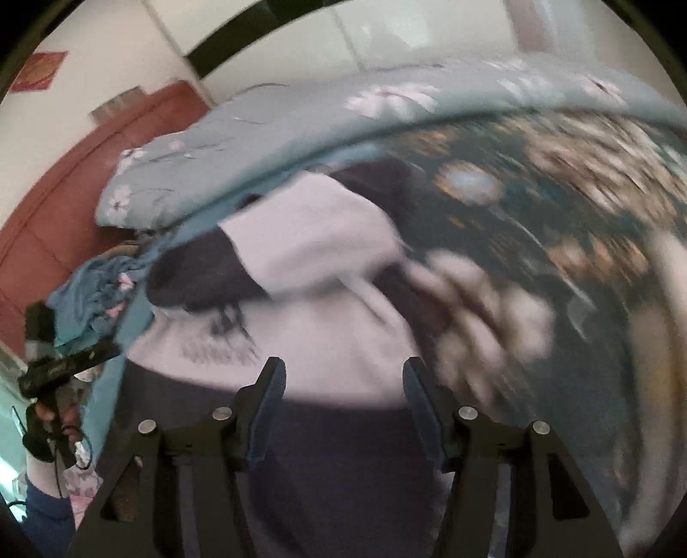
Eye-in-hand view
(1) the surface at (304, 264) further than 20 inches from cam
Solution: no
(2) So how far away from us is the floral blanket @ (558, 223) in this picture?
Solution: 6.4 inches
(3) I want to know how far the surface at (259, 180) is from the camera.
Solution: 20.7 inches
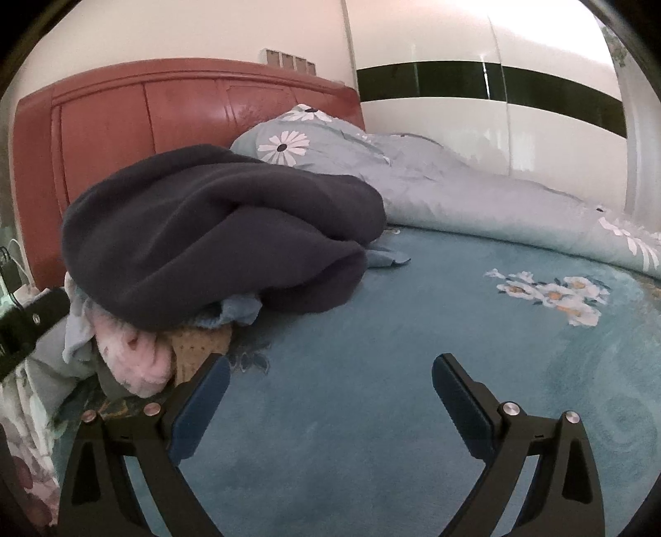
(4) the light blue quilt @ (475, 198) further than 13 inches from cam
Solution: yes
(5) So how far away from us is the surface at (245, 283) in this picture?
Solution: 8.3 inches
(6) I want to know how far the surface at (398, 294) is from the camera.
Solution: 11.6 inches
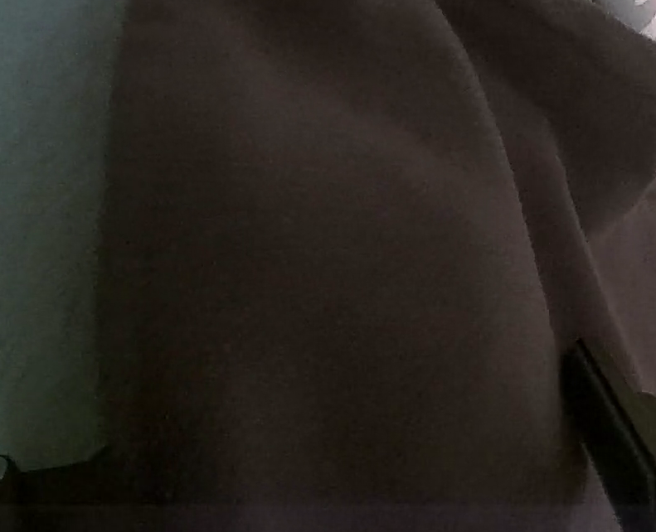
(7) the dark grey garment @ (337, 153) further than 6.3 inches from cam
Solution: no
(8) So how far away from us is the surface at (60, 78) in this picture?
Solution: 4.0 inches
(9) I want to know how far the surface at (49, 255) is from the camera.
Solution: 3.8 inches
